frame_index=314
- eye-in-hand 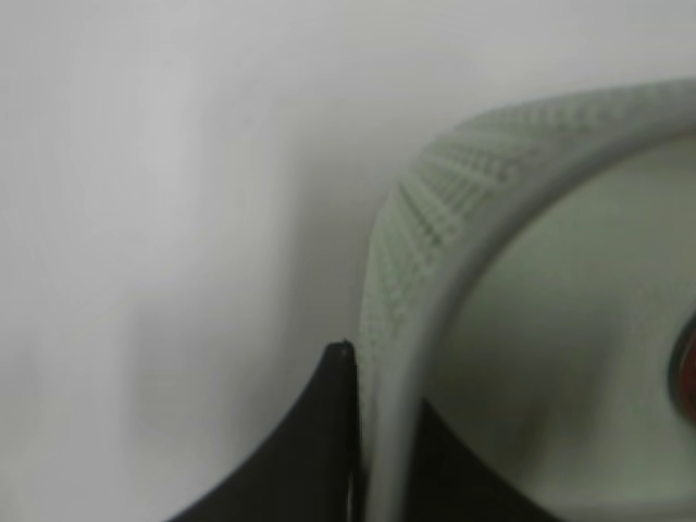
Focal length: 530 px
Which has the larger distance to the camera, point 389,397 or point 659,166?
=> point 659,166
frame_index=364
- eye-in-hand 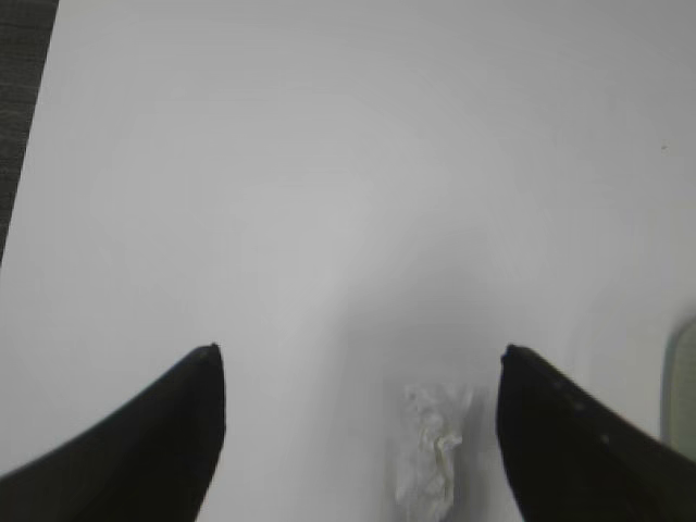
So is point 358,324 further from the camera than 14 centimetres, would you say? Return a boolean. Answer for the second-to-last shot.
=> true
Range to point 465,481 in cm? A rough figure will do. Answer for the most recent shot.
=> 37 centimetres
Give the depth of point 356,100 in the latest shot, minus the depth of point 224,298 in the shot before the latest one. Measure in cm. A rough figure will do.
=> 23 centimetres
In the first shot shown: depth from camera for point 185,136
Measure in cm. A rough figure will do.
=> 16 centimetres
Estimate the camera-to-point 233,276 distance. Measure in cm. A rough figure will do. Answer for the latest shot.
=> 39 centimetres
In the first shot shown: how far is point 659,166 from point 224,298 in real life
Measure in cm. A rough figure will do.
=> 14 centimetres
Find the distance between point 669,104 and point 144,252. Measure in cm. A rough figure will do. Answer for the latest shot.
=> 40 centimetres
